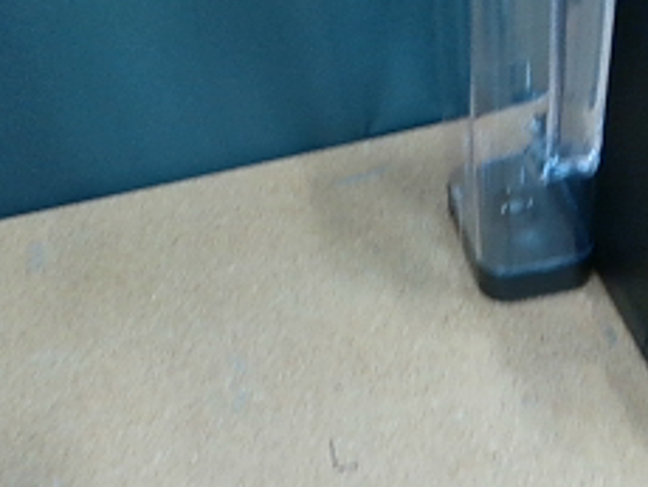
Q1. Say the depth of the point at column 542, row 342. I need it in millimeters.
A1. The camera is 550 millimeters from the point at column 542, row 342.

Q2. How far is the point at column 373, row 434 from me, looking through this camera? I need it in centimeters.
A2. Roughly 51.9 centimeters from the viewpoint.

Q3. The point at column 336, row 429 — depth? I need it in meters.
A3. Somewhere near 0.526 meters.

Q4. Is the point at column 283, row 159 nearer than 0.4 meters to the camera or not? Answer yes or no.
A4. No

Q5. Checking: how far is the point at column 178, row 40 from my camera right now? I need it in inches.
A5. Close to 26.0 inches.

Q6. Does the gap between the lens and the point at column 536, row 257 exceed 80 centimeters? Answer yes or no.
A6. No

